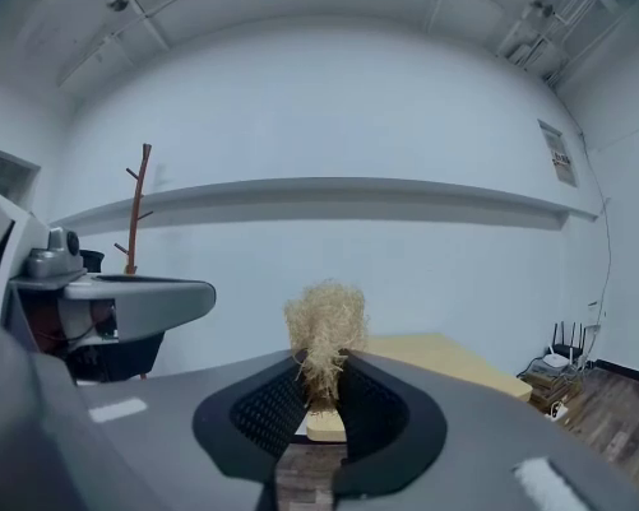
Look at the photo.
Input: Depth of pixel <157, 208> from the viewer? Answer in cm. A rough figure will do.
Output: Depth: 99 cm.
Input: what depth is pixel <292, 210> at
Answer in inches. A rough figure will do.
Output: Maybe 38 in.
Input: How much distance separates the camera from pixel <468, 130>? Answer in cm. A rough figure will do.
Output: Looks like 80 cm.
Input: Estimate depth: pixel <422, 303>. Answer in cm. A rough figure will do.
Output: 90 cm from the camera.
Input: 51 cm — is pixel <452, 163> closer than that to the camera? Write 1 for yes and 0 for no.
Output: 0
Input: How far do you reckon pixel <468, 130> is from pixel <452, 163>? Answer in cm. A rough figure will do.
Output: About 30 cm, straight-line.
